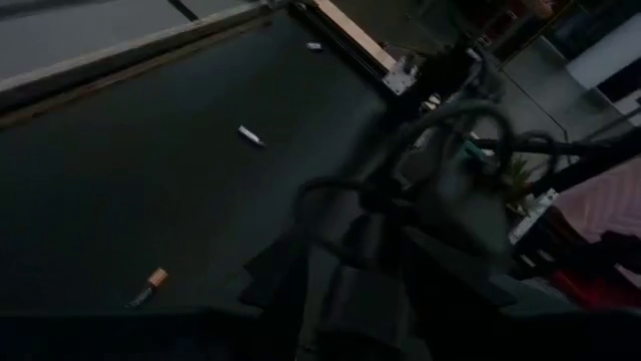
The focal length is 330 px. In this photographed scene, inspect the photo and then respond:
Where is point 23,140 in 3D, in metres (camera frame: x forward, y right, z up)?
(0.347, -0.323, 0.046)

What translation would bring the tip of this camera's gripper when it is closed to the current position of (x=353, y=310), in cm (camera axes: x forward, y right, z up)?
(6.7, 0.7, -5.0)

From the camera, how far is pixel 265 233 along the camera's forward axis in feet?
1.428

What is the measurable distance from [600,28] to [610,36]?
18.7 centimetres

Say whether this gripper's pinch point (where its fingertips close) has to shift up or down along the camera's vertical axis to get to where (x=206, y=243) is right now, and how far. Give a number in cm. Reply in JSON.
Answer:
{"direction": "down", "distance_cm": 5.3}

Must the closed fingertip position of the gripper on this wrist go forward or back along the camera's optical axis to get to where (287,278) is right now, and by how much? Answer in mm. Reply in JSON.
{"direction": "back", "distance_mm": 38}

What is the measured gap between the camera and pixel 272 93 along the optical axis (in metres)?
0.583

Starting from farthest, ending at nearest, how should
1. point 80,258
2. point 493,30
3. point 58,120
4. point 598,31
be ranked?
point 598,31, point 493,30, point 58,120, point 80,258

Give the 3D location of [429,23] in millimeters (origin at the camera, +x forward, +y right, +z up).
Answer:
(3325, 1099, 1648)

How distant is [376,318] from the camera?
173mm

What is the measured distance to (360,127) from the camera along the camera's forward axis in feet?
2.167

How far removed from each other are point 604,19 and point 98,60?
16.768 ft

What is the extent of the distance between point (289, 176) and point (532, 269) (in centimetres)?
73.5

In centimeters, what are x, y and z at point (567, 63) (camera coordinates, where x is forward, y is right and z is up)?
(424.3, 323.6, 158.2)

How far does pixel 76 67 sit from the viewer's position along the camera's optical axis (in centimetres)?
40.3

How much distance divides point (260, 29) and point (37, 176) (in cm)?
48.1

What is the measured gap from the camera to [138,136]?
1.364ft

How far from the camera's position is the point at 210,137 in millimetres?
469

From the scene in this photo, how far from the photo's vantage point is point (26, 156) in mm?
342

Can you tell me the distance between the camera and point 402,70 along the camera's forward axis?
83.3 centimetres

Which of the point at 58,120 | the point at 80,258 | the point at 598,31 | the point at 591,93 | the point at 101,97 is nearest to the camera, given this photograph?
the point at 80,258

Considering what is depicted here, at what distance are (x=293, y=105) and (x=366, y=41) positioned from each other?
1.342ft

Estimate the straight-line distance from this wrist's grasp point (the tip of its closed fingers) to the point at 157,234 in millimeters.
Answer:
327

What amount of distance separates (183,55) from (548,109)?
4.284 meters

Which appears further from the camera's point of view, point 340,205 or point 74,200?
point 340,205

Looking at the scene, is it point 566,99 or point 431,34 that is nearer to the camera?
point 431,34

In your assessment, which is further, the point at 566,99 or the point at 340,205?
the point at 566,99
